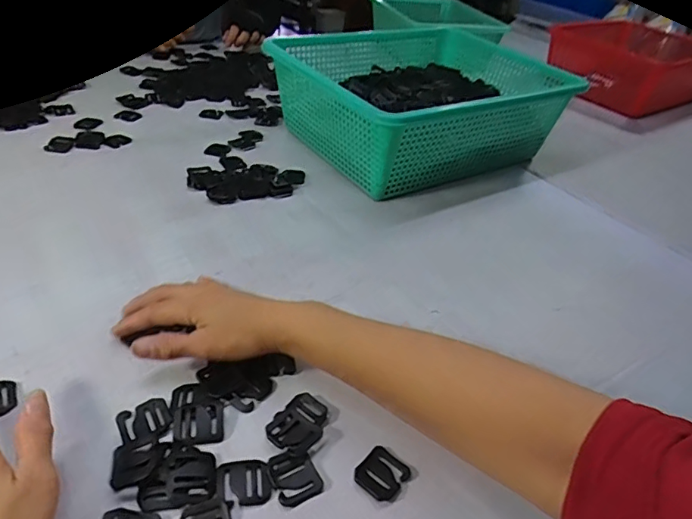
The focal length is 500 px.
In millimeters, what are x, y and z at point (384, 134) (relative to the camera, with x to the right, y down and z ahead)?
(42, -139, 550)

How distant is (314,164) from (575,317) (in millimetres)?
383

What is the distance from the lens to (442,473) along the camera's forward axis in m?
0.344

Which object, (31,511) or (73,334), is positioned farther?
(73,334)

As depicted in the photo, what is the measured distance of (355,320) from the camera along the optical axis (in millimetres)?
358

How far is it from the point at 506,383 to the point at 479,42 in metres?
0.712

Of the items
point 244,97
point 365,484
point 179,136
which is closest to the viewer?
point 365,484

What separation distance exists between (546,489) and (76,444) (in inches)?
11.84

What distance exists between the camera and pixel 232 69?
0.939 meters

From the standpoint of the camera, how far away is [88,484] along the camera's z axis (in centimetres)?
31.5

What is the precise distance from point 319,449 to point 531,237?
349 millimetres

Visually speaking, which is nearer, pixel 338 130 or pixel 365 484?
pixel 365 484

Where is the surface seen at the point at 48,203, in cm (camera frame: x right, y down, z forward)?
(-33.0, -6.2, 55.1)

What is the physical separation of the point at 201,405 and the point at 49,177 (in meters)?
0.398

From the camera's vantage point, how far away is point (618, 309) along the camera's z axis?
0.505m

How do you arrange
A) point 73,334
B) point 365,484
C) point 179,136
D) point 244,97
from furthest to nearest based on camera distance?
1. point 244,97
2. point 179,136
3. point 73,334
4. point 365,484

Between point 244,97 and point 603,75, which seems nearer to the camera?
point 244,97

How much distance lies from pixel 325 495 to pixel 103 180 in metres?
0.465

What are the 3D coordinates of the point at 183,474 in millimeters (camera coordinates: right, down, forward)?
(-105, 139, 320)

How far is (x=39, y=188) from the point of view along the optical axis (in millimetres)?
574

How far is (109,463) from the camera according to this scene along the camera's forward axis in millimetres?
327

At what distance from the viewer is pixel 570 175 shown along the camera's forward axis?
3.434ft

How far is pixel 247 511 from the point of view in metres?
0.313
